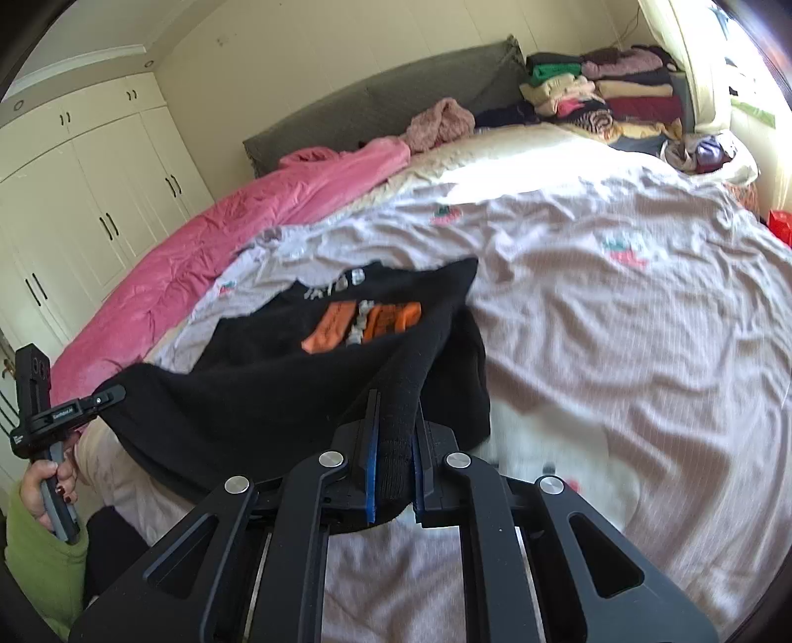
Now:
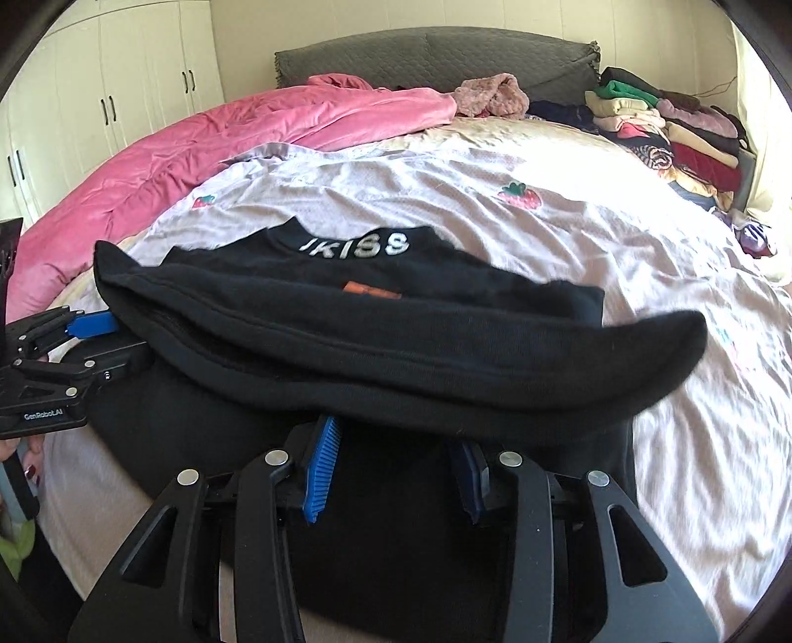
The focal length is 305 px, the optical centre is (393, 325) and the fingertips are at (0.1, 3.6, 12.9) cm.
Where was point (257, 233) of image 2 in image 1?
[276, 296]
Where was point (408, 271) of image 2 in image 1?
[365, 290]
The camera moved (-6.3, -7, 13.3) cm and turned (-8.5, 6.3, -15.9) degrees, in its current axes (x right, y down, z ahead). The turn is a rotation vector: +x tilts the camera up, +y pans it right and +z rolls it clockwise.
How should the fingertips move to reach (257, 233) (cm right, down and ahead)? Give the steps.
Match in image 1: (276, 296)
Lens distortion: too large to triangulate
Estimated depth ≈ 26.9 cm
Right of the camera ≈ -13.4 cm
Down from the camera ≈ -9.1 cm
From the fingertips = (right, down, depth) − fingertips = (-13.4, -9.1, 26.9) − (0.1, 3.6, 12.9) = (-13.5, -12.7, 14.0) cm
Would closing now pinch that exact spot? no
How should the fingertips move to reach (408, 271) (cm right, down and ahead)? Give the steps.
Match in image 1: (365, 290)
Lens distortion: small
Without the rotation = (365, 290) rotated by (8.5, -6.3, 15.9) degrees = (347, 231)
Shift in x = 347 − 408 = -61 px
Pixels from centre = 347 − 393 = -46 px
Depth = (focal length × move right − pixels from centre × move ahead) ÷ shift = (305 × (-6.3) − (-46) × 13.3) ÷ (-61) = (-1921.5 − (-611.8)) ÷ (-61) = -1309.7 ÷ (-61) = 21.5 cm
Right of the camera = (x − centre x) × depth ÷ focal length = (408 − 393) × 21.5 ÷ 305 = 1.1 cm
Down from the camera = (y − centre y) × depth ÷ focal length = (271 − 325) × 21.5 ÷ 305 = -3.8 cm
From the fingertips = (right, down, depth) − fingertips = (1.1, -3.8, 21.5) − (0.1, 3.6, 12.9) = (1.0, -7.4, 8.6) cm
Would closing now pinch that exact spot? no
